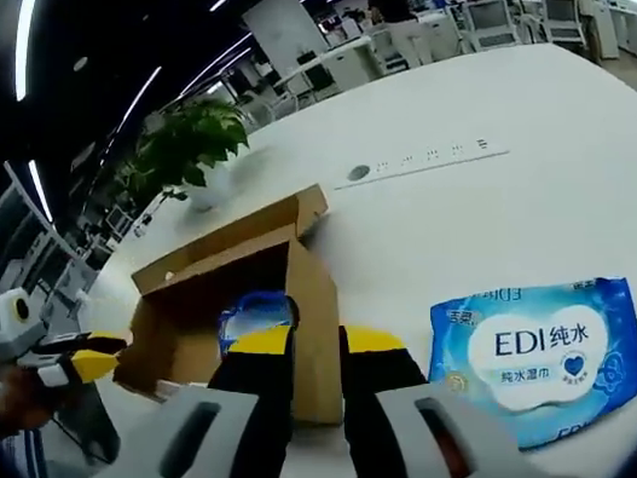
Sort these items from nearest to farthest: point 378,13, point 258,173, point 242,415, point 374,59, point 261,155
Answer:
point 242,415 → point 258,173 → point 261,155 → point 378,13 → point 374,59

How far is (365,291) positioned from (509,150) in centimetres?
27.8

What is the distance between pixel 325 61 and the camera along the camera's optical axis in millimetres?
2470

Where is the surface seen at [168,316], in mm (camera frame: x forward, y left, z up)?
(352, 242, -132)

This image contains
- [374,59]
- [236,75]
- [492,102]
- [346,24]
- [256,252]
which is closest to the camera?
[256,252]

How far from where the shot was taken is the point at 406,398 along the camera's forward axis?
61mm

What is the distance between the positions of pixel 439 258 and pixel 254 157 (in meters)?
0.708

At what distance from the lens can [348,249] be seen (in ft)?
1.032

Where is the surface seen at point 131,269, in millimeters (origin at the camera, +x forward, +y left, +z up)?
(769, 703, -132)

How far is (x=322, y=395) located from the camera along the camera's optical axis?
0.168m

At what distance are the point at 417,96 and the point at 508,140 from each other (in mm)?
316

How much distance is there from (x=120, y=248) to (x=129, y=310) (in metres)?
0.933

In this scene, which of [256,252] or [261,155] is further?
[261,155]

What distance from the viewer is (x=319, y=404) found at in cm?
15.9

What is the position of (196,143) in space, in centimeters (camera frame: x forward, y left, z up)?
(54.6, 30.3, 23.1)

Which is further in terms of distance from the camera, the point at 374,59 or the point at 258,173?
the point at 374,59

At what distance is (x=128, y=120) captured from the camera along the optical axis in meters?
4.229

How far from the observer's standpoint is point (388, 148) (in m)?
0.420

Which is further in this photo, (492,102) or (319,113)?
(319,113)

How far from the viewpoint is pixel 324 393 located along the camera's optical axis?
0.564 ft

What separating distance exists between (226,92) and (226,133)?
19.037 feet

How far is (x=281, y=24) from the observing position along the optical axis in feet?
12.819

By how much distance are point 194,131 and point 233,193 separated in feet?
0.660
